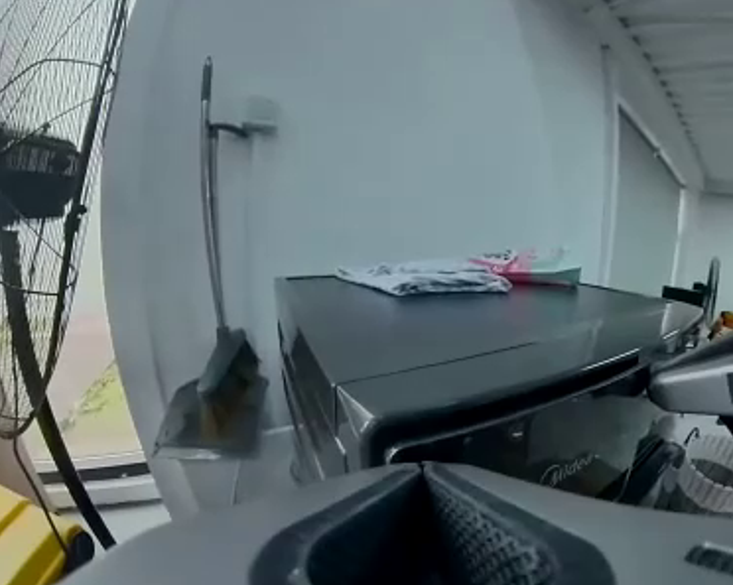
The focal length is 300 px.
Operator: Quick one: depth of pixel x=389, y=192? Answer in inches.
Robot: ~36.4 inches
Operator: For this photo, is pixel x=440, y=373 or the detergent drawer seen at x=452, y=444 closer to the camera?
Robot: the detergent drawer seen at x=452, y=444
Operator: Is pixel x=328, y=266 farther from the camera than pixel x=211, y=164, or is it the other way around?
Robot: pixel x=328, y=266
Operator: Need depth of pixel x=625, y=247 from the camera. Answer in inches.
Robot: ~75.9 inches
